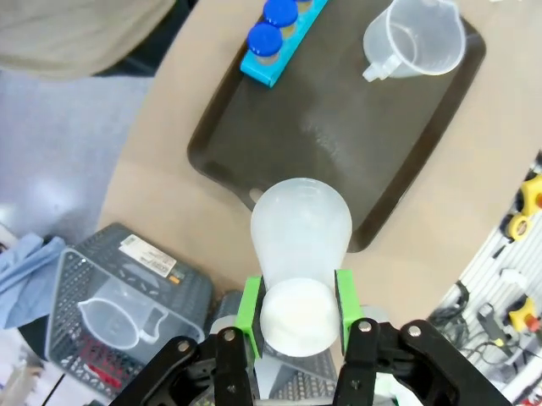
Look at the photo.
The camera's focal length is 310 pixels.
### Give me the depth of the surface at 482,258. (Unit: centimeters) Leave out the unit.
61.7

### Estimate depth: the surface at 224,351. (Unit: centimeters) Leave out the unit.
9.7

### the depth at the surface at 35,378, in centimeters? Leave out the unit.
189.3

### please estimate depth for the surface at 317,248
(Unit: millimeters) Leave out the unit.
171

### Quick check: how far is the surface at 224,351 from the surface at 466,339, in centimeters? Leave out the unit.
88.3

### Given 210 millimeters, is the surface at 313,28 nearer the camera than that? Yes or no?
No

